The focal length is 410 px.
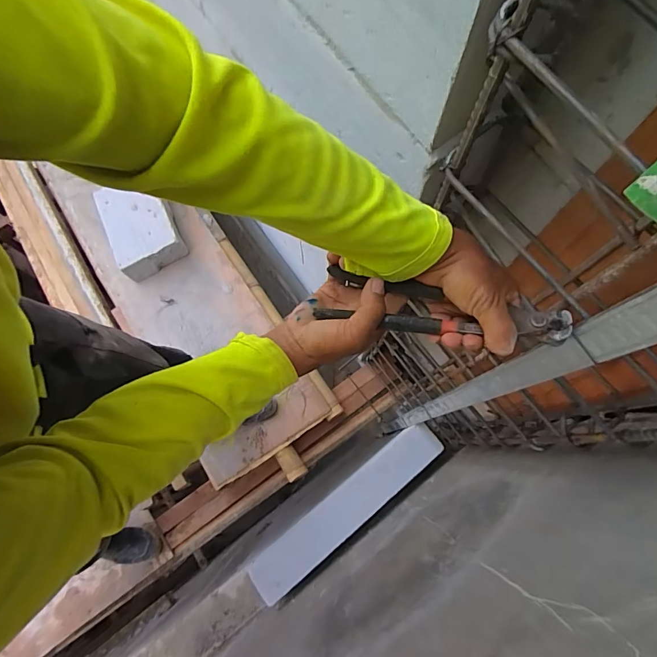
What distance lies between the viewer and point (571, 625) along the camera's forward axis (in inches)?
12.32

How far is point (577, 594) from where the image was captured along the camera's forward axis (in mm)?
338

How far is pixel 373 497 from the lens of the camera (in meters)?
1.121

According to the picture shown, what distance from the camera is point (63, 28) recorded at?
0.179 m

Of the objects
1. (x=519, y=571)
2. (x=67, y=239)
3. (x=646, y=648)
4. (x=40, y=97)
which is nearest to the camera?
(x=40, y=97)

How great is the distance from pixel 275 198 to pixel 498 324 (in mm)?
206

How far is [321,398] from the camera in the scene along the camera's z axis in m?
1.216

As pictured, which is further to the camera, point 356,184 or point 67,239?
point 67,239

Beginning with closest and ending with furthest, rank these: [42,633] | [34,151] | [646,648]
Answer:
[34,151], [646,648], [42,633]

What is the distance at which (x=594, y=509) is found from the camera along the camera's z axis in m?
0.437

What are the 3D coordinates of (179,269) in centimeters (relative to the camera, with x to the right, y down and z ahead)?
(-50.4, -19.9, 138.8)

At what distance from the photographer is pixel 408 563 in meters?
0.661

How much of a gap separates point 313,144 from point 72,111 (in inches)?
5.30

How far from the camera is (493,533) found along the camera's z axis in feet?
1.790

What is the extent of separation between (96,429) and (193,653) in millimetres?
1170

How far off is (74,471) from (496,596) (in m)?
0.409

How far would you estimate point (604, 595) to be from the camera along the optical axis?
0.317m

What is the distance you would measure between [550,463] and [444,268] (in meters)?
0.435

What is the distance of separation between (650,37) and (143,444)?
20.77 inches

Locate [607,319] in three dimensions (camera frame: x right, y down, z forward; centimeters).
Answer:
(21.3, -0.7, 31.4)

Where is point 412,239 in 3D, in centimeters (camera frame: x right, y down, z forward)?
(6.7, -7.1, 32.9)

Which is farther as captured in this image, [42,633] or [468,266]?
[42,633]

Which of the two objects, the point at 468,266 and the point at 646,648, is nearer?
the point at 646,648
